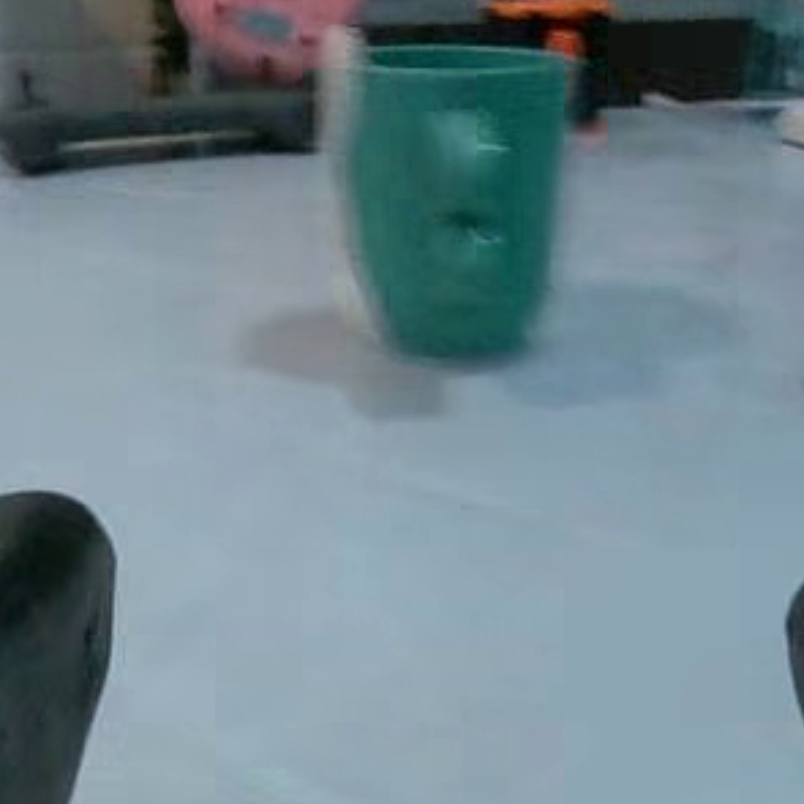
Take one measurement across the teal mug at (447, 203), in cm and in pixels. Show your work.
Actual size ≈ 6.7 cm
Opposite edges: (344, 203), (557, 203)
Size in pixels = 557 - 344 = 213 px
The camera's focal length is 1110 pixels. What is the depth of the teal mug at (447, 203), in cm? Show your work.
Depth = focal length × actual size / size in pixels = 1110 × 6.7 / 213 = 34.9 cm
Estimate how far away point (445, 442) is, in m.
0.326
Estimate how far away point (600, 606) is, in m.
0.251
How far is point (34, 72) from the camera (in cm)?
107.7
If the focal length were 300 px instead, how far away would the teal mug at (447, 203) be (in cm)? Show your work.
Depth = focal length × actual size / size in pixels = 300 × 6.7 / 213 = 9.4 cm
